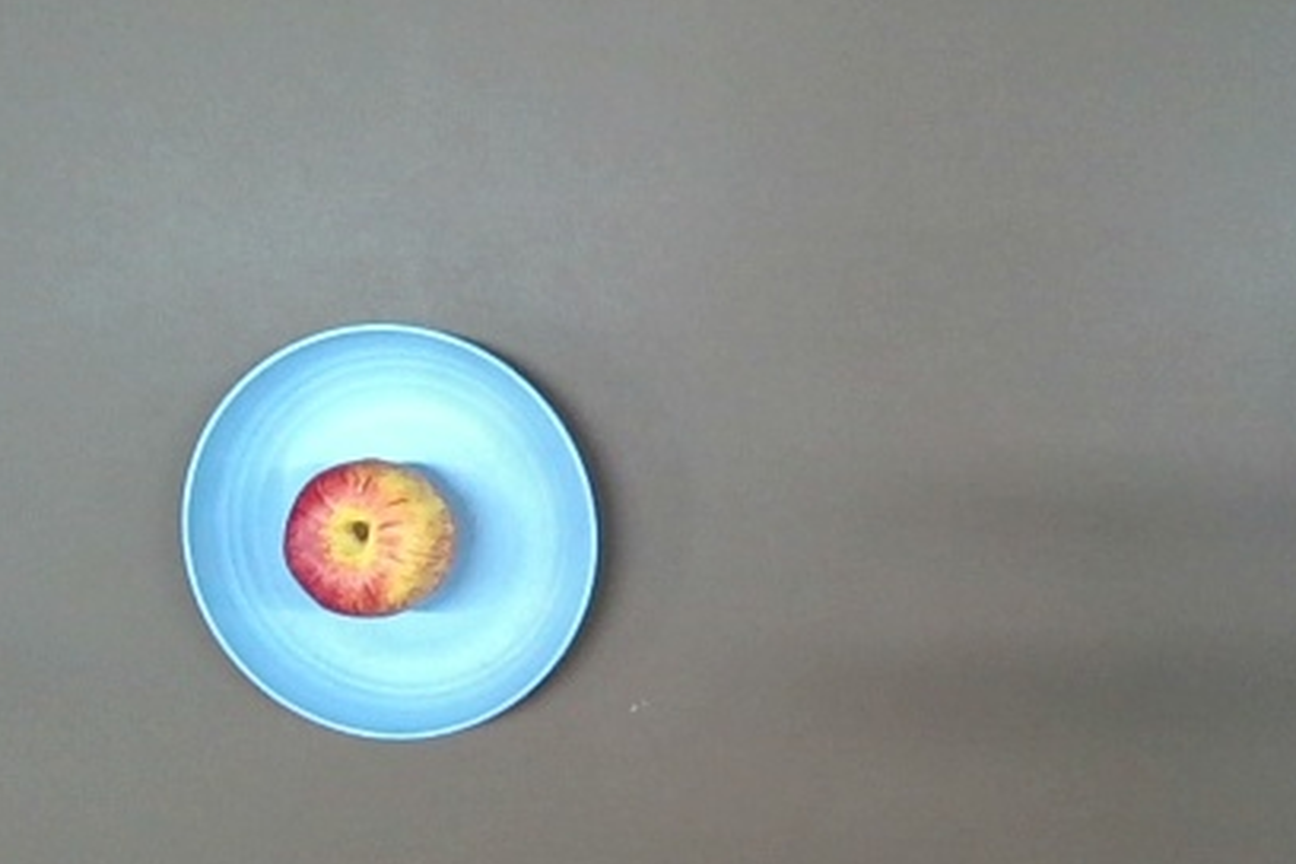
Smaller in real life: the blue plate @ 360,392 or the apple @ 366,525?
apple
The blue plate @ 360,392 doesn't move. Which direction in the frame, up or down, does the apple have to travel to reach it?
up
